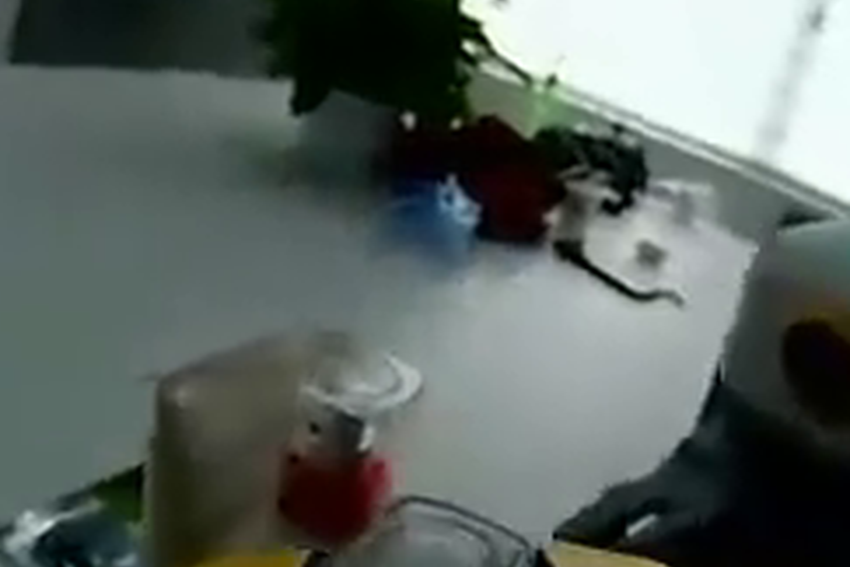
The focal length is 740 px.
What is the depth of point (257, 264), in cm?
68.2
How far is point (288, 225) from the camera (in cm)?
80.5
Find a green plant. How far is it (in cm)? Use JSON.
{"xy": [379, 29], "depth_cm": 98.3}
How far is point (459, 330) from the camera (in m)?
0.684
